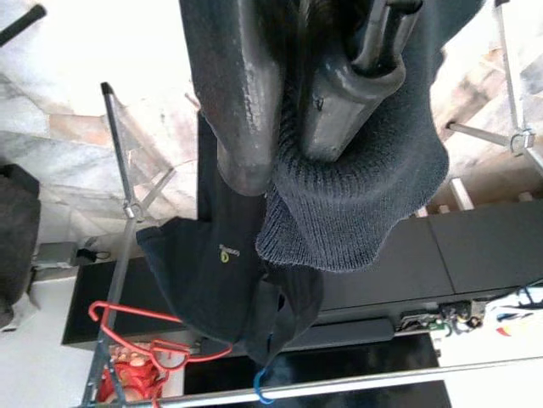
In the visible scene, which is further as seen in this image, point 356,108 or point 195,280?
point 195,280

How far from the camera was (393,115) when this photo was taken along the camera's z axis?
0.282 ft

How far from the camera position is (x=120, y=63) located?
89.9 cm

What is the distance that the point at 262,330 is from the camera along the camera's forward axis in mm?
667

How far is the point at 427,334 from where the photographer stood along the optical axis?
4.503ft

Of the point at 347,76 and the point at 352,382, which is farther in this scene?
the point at 352,382

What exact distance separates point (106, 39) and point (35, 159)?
597mm

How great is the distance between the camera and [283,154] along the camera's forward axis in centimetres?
7.4

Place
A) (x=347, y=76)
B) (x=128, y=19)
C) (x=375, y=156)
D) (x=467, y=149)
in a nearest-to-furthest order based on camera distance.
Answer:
(x=347, y=76)
(x=375, y=156)
(x=128, y=19)
(x=467, y=149)

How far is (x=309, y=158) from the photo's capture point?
7.4 centimetres

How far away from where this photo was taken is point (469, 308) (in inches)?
47.41

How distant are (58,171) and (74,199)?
187 mm

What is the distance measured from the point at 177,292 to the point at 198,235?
139 millimetres

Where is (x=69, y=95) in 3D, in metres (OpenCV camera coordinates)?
(-0.591, -0.340, 0.977)

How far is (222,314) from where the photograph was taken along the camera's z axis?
655mm

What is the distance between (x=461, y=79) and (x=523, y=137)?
0.299 m

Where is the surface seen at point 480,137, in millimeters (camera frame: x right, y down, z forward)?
(648, -233, 1043)

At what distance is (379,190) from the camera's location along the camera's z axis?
0.085 metres

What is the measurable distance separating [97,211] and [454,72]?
148.7 centimetres

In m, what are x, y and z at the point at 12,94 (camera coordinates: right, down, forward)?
(-0.747, -0.337, 0.961)

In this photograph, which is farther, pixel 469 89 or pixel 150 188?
pixel 150 188

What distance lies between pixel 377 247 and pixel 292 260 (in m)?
0.030

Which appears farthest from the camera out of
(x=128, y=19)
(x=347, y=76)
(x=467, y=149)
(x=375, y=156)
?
(x=467, y=149)
